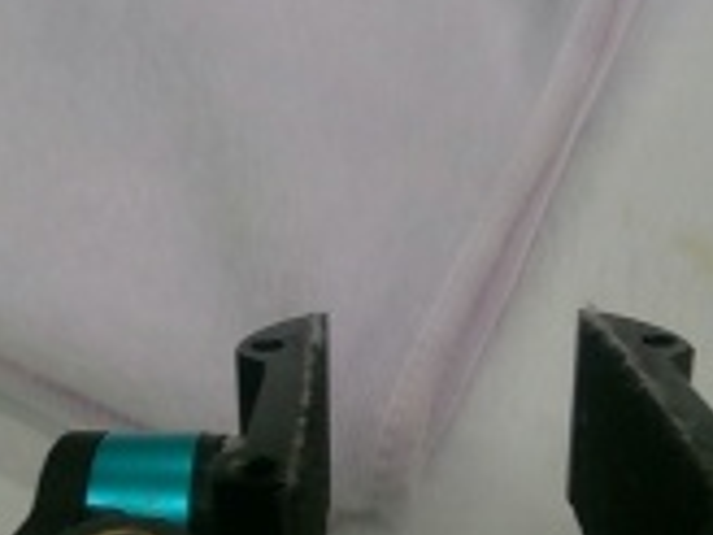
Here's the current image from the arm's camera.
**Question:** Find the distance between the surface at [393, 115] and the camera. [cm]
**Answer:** 19.8 centimetres.

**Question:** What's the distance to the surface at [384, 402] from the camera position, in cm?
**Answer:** 15.4 centimetres.

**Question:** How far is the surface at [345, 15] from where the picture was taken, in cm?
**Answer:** 22.2 centimetres.

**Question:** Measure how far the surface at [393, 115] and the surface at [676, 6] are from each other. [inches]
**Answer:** 2.7 inches.

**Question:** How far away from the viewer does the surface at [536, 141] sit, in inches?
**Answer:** 7.4 inches.

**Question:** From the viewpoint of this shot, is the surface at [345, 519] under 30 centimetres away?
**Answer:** Yes.

